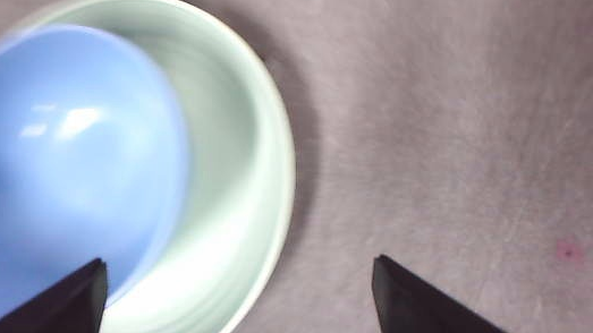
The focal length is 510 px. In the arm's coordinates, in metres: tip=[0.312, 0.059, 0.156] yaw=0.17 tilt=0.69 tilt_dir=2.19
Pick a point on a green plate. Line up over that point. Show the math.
Green plate: pixel (213, 271)
Spot straight below the gripper: (330, 276)
Error right in the picture ≈ -0.055 m
Error up in the picture ≈ 0.002 m
Picture right, in the arm's axes = (cos(yaw), sin(yaw)) = (cos(0.17), sin(0.17)) = (0.986, 0.169)
Picture up, in the arm's axes = (-sin(yaw), cos(yaw)) = (-0.169, 0.986)
Move = error right × picture right + error up × picture up = -0.055 × (0.986, 0.169) + 0.002 × (-0.169, 0.986) = (-0.055, -0.007) m
Target = tip + move = (0.312, 0.059) + (-0.055, -0.007) = (0.257, 0.052) m
Length of the move = √((-0.055)² + (-0.007)²) = 0.055 m
Lined up before moving (within 0.02 m)? 0.055 ≥ 0.02, so no
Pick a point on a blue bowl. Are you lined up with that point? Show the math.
Blue bowl: pixel (52, 161)
Spot straight below the gripper: (330, 276)
Error right in the picture ≈ -0.152 m
Error up in the picture ≈ 0.062 m
Picture right, in the arm's axes = (cos(yaw), sin(yaw)) = (cos(0.17), sin(0.17)) = (0.986, 0.169)
Picture up, in the arm's axes = (-sin(yaw), cos(yaw)) = (-0.169, 0.986)
Move = error right × picture right + error up × picture up = -0.152 × (0.986, 0.169) + 0.062 × (-0.169, 0.986) = (-0.160, 0.035) m
Target = tip + move = (0.312, 0.059) + (-0.160, 0.035) = (0.152, 0.094) m
Length of the move = √((-0.160)² + 0.035²) = 0.164 m
Lined up (within 0.02 m)? 0.164 ≥ 0.02, so no
